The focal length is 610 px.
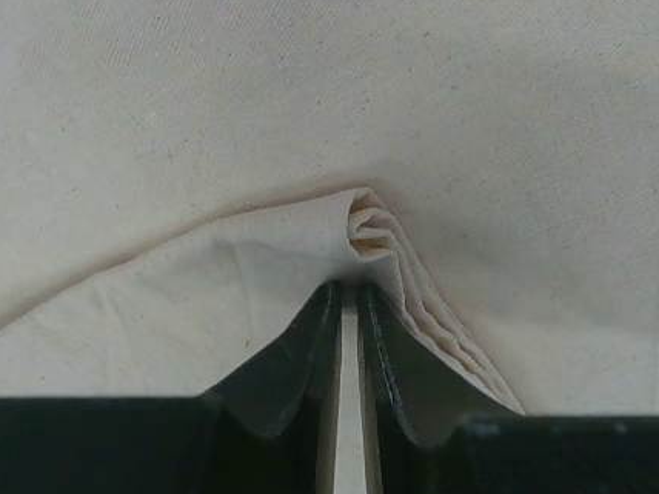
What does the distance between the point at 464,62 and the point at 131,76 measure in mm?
67

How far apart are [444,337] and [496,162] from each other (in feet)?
0.153

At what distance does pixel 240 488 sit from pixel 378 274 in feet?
0.300

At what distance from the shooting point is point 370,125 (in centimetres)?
12.2

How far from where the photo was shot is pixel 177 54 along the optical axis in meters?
0.120

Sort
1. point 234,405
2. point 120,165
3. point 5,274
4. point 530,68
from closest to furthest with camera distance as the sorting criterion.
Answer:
point 234,405, point 530,68, point 120,165, point 5,274

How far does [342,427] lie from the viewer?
17.4cm

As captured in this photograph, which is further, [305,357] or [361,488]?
[361,488]

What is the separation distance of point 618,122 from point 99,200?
11.5 centimetres

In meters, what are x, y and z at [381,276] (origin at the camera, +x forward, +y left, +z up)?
(0.137, -0.012, -0.007)

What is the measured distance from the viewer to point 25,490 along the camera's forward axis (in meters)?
0.032

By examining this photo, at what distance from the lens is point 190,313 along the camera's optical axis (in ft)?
0.523

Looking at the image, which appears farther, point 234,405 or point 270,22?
point 270,22

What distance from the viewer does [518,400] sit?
16.3 centimetres

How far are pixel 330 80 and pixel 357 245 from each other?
0.037 metres

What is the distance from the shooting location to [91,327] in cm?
16.6

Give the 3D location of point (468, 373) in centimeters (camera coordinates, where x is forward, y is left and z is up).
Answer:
(15.2, -3.5, -3.2)

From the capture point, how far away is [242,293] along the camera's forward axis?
0.153 metres

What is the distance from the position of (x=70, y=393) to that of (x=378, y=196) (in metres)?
0.112

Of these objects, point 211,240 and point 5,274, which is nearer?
point 211,240

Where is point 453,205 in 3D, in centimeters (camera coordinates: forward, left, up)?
(13.1, -2.7, 0.9)

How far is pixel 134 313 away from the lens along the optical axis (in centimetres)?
16.2

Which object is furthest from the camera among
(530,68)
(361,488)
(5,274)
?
(361,488)
